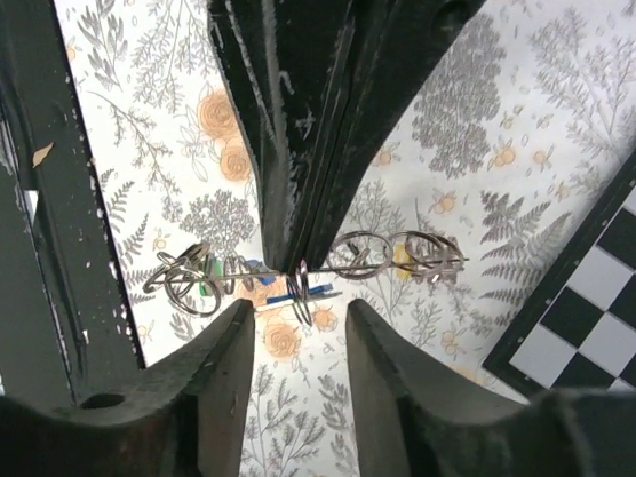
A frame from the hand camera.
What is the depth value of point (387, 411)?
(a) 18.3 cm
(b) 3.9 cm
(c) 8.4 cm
c
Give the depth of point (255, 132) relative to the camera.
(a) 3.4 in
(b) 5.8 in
b
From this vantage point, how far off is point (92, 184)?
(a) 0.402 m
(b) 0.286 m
a
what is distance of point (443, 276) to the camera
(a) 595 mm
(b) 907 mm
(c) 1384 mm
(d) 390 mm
d
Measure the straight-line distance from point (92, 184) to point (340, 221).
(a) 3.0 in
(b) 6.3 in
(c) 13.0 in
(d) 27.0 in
c
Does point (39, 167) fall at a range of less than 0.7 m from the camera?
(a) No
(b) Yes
b
